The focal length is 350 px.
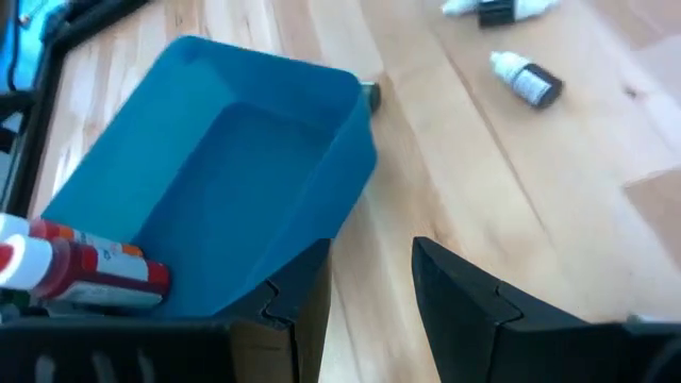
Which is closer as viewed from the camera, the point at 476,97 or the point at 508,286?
the point at 508,286

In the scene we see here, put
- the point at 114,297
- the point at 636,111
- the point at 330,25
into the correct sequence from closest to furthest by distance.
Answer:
the point at 636,111 < the point at 114,297 < the point at 330,25

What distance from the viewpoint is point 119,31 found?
1.488 ft

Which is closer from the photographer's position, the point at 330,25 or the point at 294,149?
the point at 294,149

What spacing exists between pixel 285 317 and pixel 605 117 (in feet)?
0.721

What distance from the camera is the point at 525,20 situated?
0.239 m

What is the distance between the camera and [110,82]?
1.348ft

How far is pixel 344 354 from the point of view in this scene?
19.6cm

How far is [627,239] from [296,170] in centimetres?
20.1

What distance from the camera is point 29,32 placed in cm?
50.3

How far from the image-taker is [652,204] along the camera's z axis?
0.171 metres

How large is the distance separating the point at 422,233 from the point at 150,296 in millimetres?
193

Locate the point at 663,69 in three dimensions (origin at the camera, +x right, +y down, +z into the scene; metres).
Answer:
(0.182, -0.071, 0.194)

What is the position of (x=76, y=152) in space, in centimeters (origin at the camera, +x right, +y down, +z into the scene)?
(-29.6, -4.7, 37.9)

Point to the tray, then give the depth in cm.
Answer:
[256, 160], 27.7 cm

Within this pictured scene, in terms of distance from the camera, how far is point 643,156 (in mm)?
181

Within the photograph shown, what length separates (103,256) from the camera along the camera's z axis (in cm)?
21.4

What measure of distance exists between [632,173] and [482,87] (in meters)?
0.099
